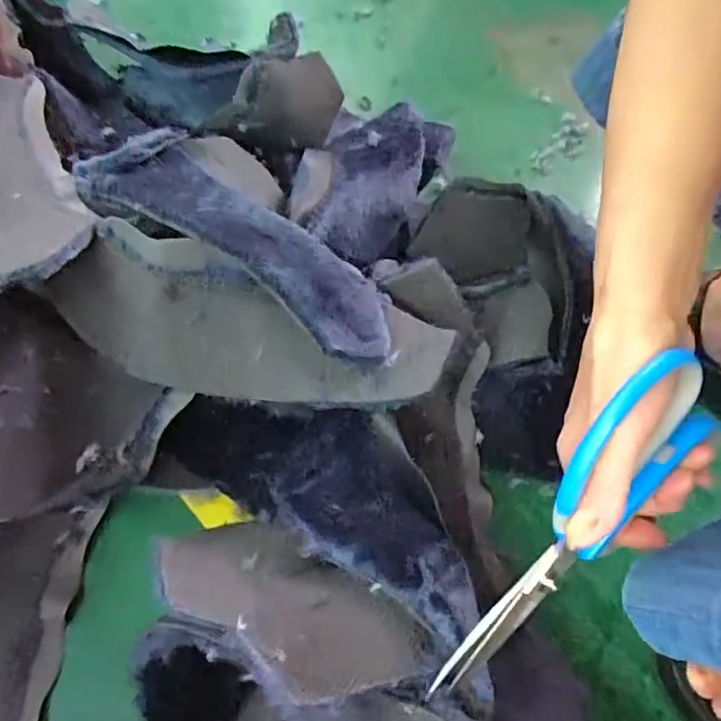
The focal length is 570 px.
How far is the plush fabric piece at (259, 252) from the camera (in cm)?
42.7
